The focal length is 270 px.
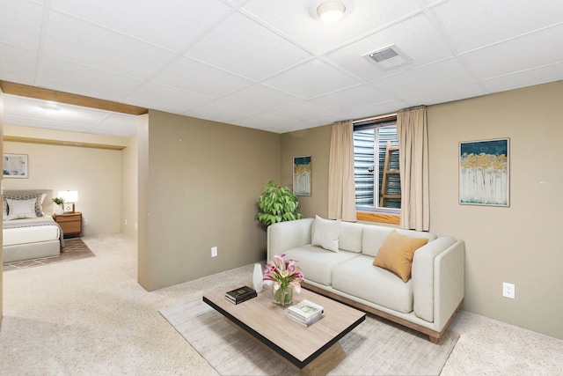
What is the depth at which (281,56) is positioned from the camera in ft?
6.35

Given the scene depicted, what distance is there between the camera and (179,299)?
10.0 feet

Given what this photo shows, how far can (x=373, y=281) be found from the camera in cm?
255

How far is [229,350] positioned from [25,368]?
144 centimetres

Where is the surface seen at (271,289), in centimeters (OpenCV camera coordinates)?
(-10, 96, 254)

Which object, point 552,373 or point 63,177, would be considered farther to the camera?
point 63,177

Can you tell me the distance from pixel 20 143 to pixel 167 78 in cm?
552

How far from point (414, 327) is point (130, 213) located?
5946 mm

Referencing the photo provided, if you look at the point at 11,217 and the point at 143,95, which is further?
the point at 11,217

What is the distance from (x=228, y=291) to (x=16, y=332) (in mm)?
1892

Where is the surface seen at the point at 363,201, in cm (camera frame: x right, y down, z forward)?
(118, 19, 386)

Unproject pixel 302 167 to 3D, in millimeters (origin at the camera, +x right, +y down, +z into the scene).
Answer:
(348, -341, 4512)

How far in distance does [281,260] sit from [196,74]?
1.71m

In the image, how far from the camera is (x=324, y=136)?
419 cm

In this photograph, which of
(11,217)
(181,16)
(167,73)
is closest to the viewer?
(181,16)

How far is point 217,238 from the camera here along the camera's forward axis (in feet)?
13.1

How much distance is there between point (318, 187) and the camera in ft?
14.0

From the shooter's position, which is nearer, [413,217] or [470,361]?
[470,361]

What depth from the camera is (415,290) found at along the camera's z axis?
230cm

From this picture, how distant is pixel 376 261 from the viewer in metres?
2.82

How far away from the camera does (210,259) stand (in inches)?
154

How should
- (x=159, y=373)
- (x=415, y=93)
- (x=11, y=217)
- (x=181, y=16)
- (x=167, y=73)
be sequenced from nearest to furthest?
(x=181, y=16)
(x=159, y=373)
(x=167, y=73)
(x=415, y=93)
(x=11, y=217)

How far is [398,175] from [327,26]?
250cm
